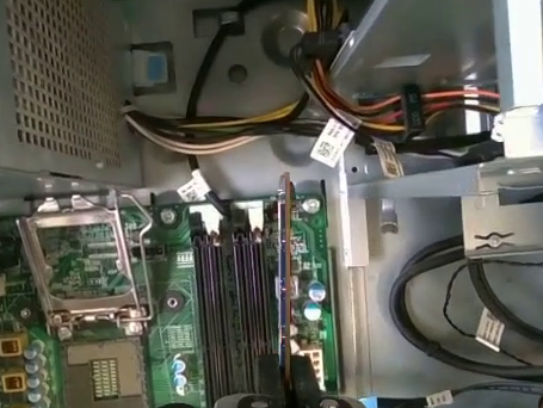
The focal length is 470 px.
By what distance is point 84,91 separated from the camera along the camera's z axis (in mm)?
164

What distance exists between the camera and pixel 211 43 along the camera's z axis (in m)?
0.242

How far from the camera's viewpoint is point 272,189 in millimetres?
247

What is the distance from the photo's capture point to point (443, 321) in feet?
0.840

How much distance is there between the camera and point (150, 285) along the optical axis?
9.17 inches

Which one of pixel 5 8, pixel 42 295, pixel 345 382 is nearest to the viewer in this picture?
pixel 5 8

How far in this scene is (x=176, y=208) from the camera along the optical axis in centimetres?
23.4

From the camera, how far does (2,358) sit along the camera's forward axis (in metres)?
0.228

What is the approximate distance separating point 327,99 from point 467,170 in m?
0.099

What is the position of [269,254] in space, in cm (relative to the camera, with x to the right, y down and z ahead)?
(-0.1, 2.6, 23.6)

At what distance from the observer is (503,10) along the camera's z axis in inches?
3.62

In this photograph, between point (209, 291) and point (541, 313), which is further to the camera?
point (541, 313)

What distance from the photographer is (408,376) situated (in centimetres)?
25.4

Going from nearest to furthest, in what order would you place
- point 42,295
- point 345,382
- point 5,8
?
1. point 5,8
2. point 42,295
3. point 345,382

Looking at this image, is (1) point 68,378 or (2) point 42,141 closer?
(2) point 42,141

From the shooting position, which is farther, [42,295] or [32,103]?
[42,295]

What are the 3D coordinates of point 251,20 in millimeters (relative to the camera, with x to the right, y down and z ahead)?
(-11, -94, 246)

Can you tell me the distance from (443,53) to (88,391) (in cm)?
22.2

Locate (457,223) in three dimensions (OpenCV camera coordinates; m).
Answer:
(0.099, 0.011, 0.254)

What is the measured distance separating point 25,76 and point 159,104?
12.8cm

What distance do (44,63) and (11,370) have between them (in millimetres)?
168

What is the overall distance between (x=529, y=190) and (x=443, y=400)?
0.113 meters

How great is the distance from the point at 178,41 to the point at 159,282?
0.406 feet
